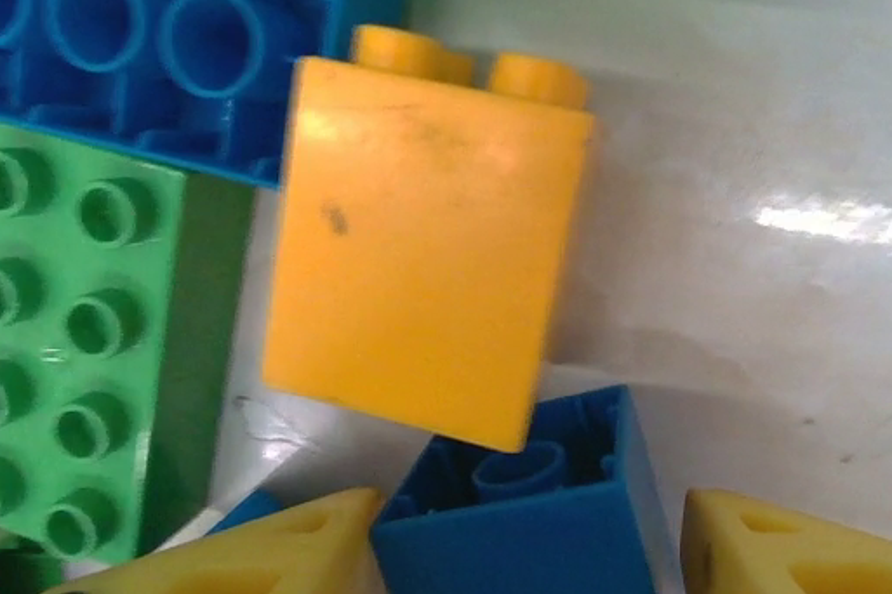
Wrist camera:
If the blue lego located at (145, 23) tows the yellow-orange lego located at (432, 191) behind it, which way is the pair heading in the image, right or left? left
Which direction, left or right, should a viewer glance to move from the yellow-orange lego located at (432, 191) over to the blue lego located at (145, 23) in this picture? left
